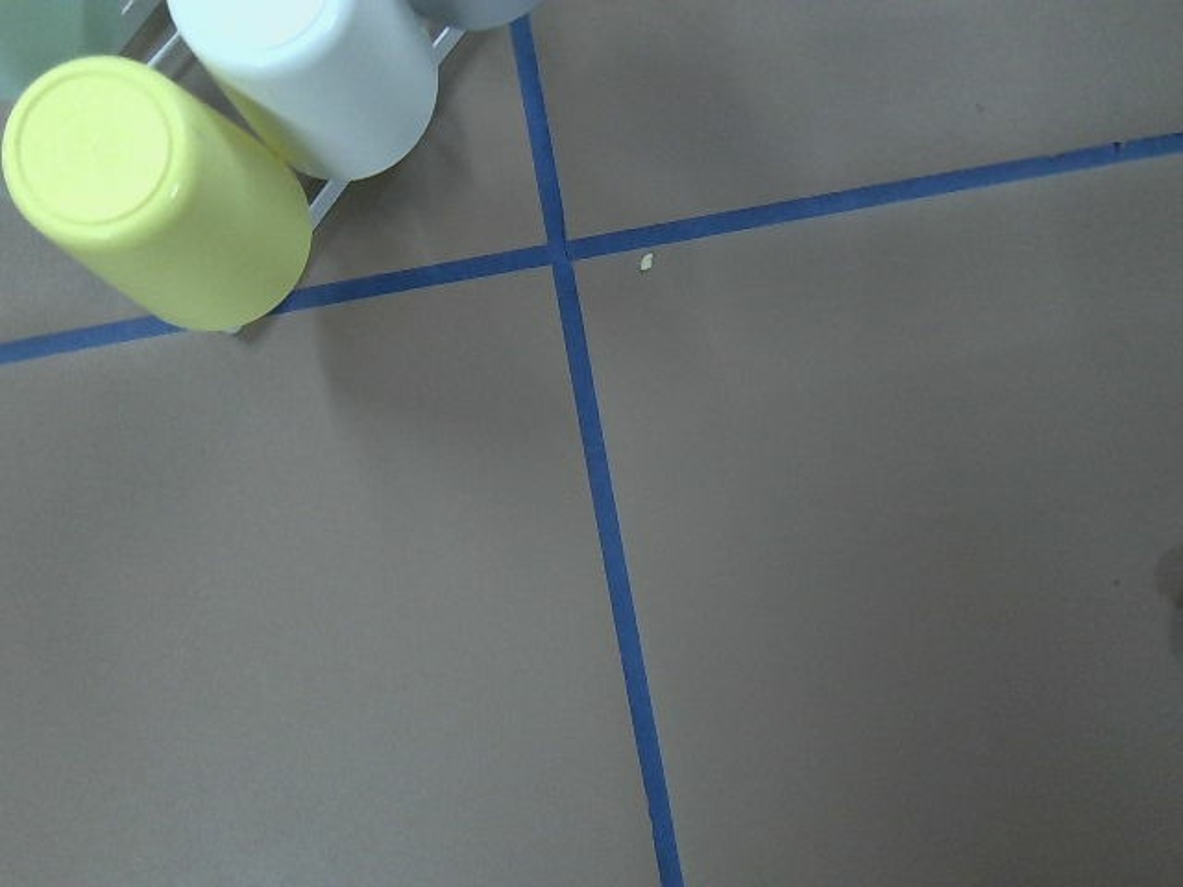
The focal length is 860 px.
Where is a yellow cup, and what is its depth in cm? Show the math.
Position in the image: (124, 170)
Edges: (99, 274), (213, 112)
Size in pixels = √((213 − 99)² + (274 − 112)²) = 198 px
Real size ≈ 6.0 cm
Distance = focal length × real size ÷ size in pixels = 860 × 6.0 ÷ 198 = 26.1 cm
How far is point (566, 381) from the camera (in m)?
0.400
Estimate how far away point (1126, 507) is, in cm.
39.4
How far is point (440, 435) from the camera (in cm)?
40.0
